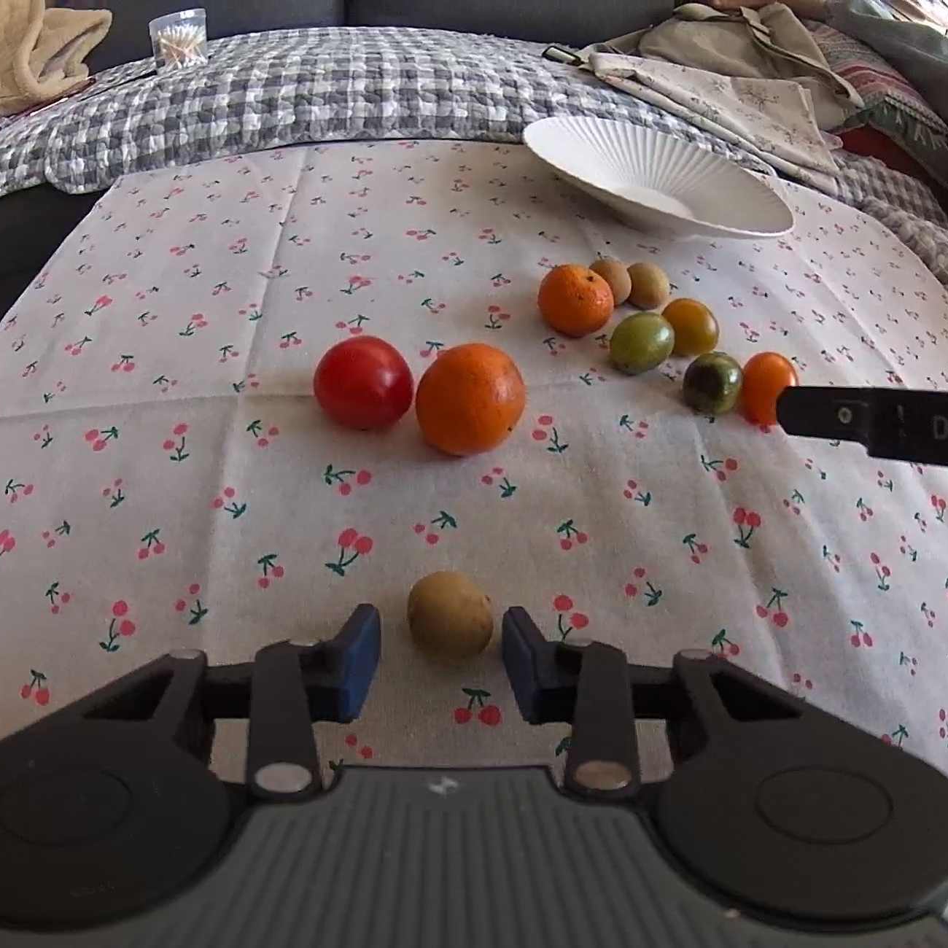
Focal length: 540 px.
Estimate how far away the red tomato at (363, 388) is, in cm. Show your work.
Real size ~ 3.7 cm
Endpoints: (363, 336), (363, 429)
Size in the image = 429 - 336 = 93 px
Depth = focal length * real size / size in the image = 540 * 3.7 / 93 = 21.5 cm
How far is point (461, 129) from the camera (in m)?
0.40
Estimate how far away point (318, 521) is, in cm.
19.3
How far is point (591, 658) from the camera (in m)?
0.09
